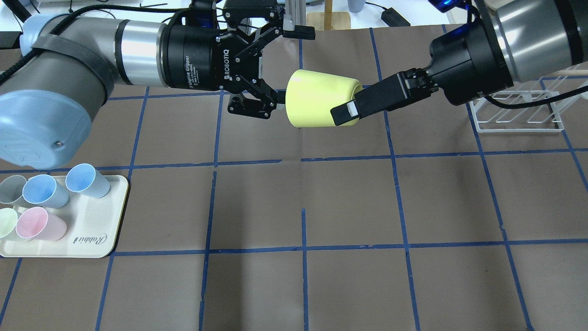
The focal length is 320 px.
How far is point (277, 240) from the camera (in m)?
0.798
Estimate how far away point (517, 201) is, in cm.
80.3
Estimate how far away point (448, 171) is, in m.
0.846
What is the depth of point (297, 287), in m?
0.747
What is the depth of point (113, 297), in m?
0.765
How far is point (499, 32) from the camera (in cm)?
28.5
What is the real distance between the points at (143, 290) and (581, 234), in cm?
105.8
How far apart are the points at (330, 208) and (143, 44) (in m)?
0.589
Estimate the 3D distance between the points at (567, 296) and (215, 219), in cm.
83.2
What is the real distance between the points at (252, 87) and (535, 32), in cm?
29.1
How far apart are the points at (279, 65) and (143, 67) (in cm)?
70.6
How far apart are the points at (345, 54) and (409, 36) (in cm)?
21.6
